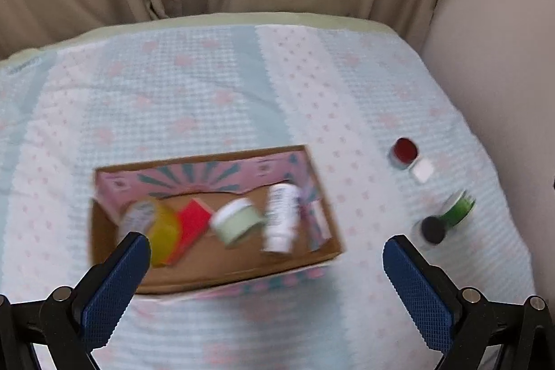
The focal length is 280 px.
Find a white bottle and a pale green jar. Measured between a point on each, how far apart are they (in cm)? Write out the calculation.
White bottle: pixel (281, 217), depth ≈ 40.4 cm
Pale green jar: pixel (236, 221), depth ≈ 38.0 cm
Difference across the image ≈ 6.4 cm
Depth difference = 40.4 - 38.0 = 2.4 cm
Total distance = √(difference across the image² + depth difference²) = √(6.4² + 2.4²) = 6.8 cm
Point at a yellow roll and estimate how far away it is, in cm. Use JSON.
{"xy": [164, 237], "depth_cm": 35.1}
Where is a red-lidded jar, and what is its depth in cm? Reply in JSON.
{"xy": [405, 151], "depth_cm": 51.2}
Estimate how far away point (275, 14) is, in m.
0.801
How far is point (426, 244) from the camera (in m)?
0.429
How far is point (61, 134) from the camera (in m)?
0.489
